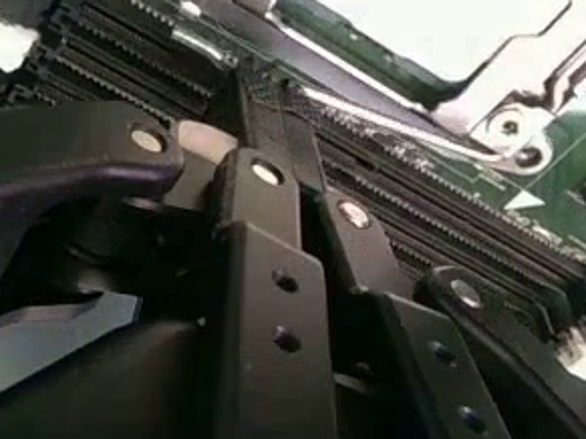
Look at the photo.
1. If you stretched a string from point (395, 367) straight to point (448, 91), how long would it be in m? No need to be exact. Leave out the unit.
0.08
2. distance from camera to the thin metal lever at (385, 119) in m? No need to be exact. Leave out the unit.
0.17
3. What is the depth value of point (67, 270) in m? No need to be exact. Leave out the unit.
0.11
